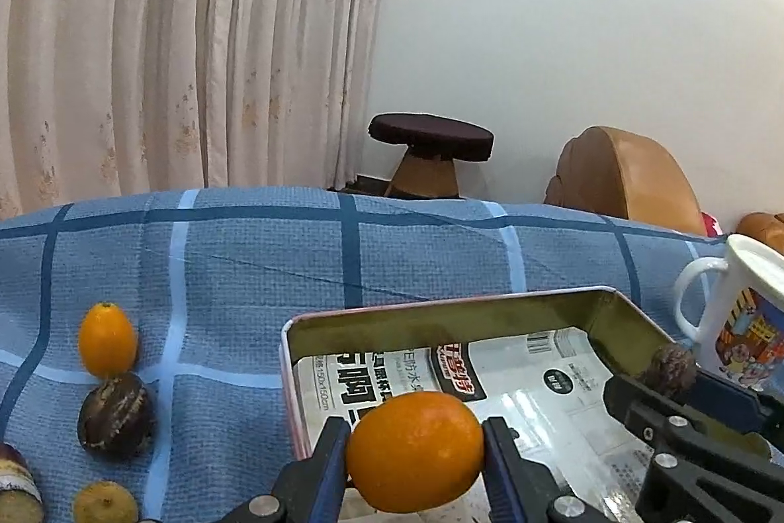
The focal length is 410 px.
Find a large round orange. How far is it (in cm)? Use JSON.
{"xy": [416, 451], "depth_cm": 10.1}
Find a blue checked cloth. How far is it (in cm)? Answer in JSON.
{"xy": [210, 272], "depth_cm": 21.2}
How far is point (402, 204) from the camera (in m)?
0.264
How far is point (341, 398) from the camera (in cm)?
19.0
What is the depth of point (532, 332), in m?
0.242
